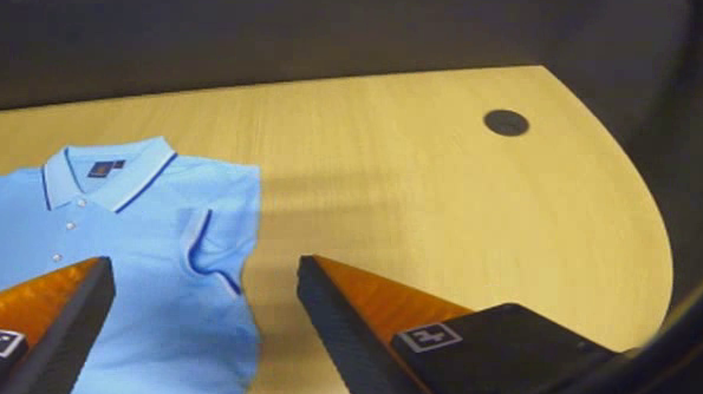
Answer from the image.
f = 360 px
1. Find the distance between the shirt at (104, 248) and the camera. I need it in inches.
It's roughly 10.9 inches from the lens.
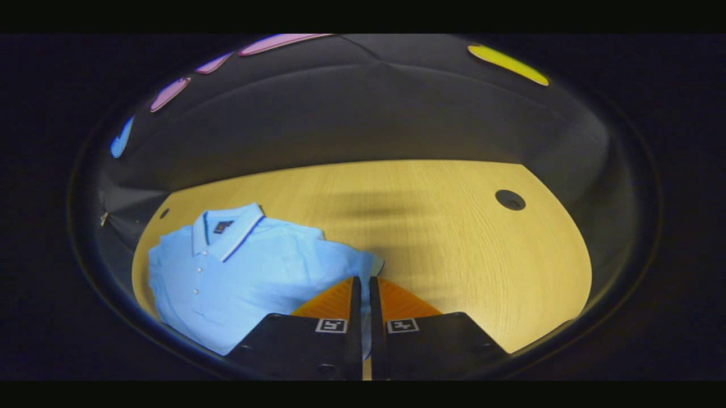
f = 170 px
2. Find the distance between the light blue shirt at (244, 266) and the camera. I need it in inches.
It's roughly 6.5 inches from the lens.
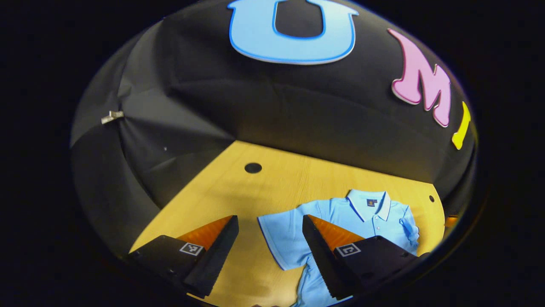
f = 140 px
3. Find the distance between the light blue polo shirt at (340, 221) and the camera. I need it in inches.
It's roughly 10.7 inches from the lens.
